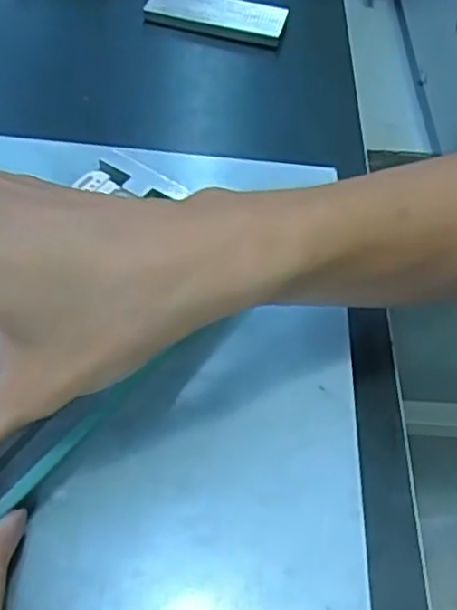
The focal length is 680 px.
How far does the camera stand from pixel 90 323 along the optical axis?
8.54 inches

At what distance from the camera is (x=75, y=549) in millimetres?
255

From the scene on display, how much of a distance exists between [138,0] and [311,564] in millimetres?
457

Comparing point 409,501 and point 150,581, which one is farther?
point 409,501

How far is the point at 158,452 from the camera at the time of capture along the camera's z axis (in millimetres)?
282

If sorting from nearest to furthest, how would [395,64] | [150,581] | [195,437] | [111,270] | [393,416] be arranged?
[111,270] < [150,581] < [195,437] < [393,416] < [395,64]

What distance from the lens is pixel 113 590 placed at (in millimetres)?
247

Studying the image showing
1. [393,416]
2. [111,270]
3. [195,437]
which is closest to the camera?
[111,270]

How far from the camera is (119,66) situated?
19.85 inches

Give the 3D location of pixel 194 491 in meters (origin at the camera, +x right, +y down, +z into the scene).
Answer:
(-0.014, 0.076, 0.274)

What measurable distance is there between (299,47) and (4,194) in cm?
38.5

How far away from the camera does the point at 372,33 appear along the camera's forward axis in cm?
76.5

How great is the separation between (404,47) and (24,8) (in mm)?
423

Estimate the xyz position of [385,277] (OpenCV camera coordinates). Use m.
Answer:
(0.063, -0.011, 0.274)

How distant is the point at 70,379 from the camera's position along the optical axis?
0.726ft

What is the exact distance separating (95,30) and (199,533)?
16.32 inches

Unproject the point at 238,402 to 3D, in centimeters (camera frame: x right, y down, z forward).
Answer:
(0.4, 4.3, 30.2)

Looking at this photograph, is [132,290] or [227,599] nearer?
[132,290]

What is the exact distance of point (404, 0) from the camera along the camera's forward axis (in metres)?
0.787

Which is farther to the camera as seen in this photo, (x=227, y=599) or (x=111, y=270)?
(x=227, y=599)

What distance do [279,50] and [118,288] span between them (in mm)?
372

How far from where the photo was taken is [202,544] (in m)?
0.261

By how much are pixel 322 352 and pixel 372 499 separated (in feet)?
0.228
